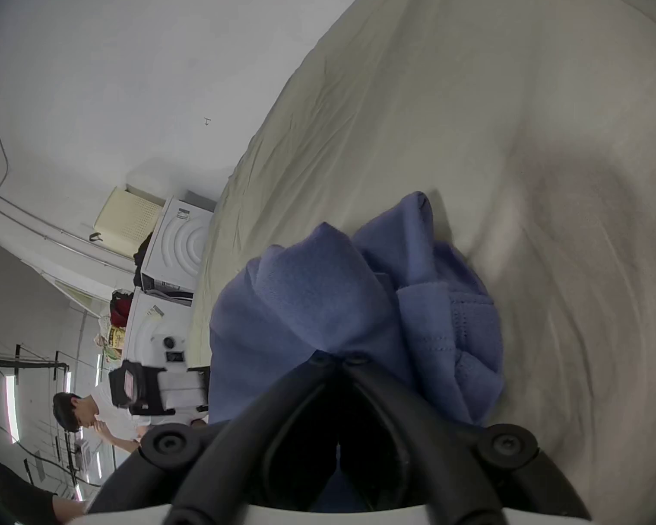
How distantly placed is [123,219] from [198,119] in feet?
3.036

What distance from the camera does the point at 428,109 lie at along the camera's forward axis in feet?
0.392

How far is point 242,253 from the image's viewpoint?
1.296 ft

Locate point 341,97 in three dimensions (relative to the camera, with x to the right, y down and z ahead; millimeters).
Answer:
(13, -181, 230)

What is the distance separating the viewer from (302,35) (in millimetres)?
668

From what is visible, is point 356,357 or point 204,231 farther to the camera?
point 204,231

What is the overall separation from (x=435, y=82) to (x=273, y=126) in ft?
1.858

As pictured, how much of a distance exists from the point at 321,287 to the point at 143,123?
156.8 cm

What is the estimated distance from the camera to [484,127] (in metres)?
0.087

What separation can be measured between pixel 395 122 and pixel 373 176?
0.139ft

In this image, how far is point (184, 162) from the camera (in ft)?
4.170

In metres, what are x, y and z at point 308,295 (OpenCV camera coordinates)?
(-0.008, 0.013, 0.096)

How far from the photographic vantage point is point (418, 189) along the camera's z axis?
11.7 centimetres

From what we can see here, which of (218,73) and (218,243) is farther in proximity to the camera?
(218,73)

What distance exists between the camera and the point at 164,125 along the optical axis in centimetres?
101.4

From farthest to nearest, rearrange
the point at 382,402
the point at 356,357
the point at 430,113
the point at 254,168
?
the point at 254,168 > the point at 430,113 > the point at 356,357 > the point at 382,402

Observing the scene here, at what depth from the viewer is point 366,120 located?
0.566 ft

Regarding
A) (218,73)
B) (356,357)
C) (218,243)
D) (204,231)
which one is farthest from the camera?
(204,231)

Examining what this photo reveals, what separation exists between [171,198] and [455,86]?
1.713 meters

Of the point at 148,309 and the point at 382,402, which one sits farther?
the point at 148,309

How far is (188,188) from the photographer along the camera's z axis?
1486mm

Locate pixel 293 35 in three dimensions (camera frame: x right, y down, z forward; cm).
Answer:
(-14.5, -86.8, 66.8)

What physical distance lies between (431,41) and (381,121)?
0.084 meters
